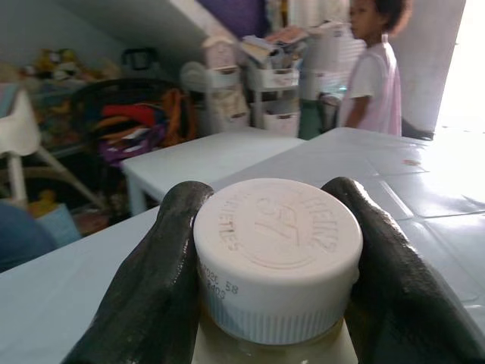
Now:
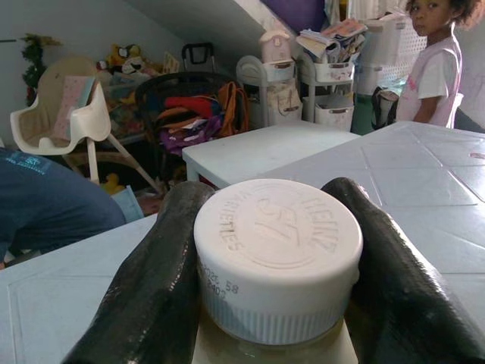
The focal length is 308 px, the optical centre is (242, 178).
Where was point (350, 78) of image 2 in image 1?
[295, 84]
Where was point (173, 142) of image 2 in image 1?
[114, 153]
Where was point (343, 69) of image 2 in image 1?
[287, 75]
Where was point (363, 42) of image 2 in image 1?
[305, 48]
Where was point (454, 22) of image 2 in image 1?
[384, 31]
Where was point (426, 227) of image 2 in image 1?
hidden
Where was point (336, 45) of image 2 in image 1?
[279, 51]
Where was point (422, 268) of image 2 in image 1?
on the gripper
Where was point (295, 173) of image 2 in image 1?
hidden
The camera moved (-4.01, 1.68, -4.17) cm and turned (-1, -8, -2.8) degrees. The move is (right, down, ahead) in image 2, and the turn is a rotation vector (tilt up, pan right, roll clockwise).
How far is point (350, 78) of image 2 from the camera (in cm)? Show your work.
In image 1: (295, 84)
Lens distortion: small
Without the rotation = (295, 84) rotated by (1, 8, 2.8) degrees = (346, 78)
Parallax in x = 346 − 350 = -4 px, too small to triangulate
Depth by eye ≈ 152.1 cm
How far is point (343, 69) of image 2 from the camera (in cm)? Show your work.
In image 1: (287, 75)
Lens distortion: small
Without the rotation = (287, 75) rotated by (1, 8, 2.8) degrees = (338, 69)
Parallax in x = 338 − 343 = -5 px, too small to triangulate
Depth by eye ≈ 148.6 cm
